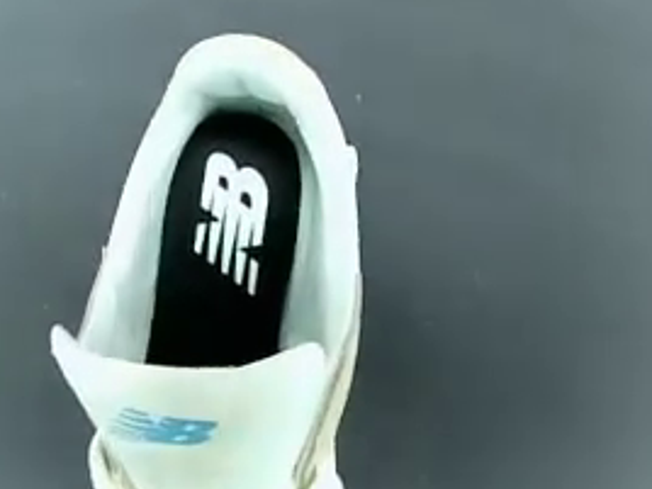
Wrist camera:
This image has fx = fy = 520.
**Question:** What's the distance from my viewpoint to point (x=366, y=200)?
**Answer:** Point (x=366, y=200) lies at roughly 26.8 centimeters from the camera.

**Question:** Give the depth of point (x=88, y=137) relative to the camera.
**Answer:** The z-distance from the camera to point (x=88, y=137) is 27.1 centimeters.

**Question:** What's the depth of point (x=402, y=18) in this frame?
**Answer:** Point (x=402, y=18) lies at roughly 29.3 centimeters from the camera.

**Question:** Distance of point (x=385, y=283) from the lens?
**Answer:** By my estimate, point (x=385, y=283) is 26.0 centimeters from the camera.

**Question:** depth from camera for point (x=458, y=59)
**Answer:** The range from the camera to point (x=458, y=59) is 28.9 centimeters.

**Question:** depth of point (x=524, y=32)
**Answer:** The image puts point (x=524, y=32) at a depth of 29.7 centimeters.

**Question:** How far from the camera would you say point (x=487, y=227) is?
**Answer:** The distance between the lens and point (x=487, y=227) is 26.8 centimeters.

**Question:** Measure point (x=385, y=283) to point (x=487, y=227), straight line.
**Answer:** The Euclidean distance from point (x=385, y=283) to point (x=487, y=227) measures 6.5 centimeters.

